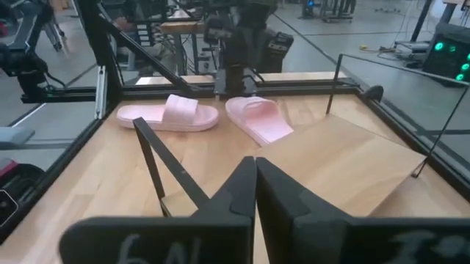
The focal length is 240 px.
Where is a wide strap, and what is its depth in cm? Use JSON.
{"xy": [180, 105], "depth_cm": 54.6}
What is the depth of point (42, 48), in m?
3.40
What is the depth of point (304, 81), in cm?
72.8
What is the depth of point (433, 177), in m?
0.41
